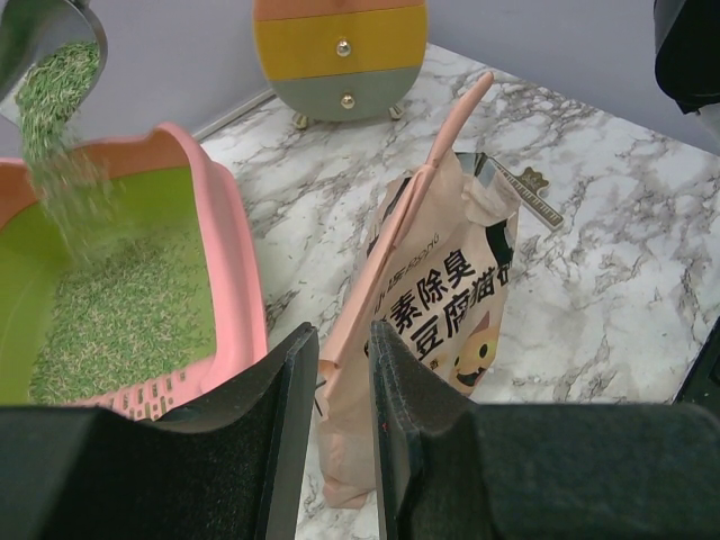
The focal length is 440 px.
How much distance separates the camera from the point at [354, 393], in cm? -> 25.2 cm
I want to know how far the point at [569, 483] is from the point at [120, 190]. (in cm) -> 61.4 cm
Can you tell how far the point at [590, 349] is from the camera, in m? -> 0.462 m
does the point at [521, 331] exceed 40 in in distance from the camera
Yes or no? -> no
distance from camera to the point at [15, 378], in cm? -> 44.7 cm
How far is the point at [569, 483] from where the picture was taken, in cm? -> 3.0 cm
